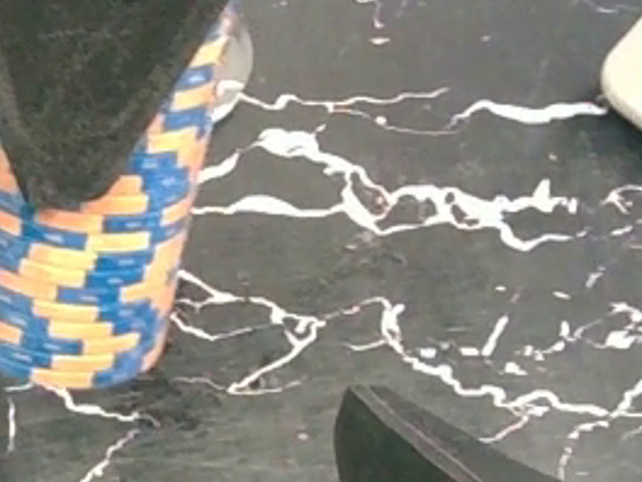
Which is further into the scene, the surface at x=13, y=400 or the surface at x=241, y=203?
The surface at x=241, y=203

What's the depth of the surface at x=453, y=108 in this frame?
Around 41.7 cm

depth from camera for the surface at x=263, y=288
Around 35.7 cm

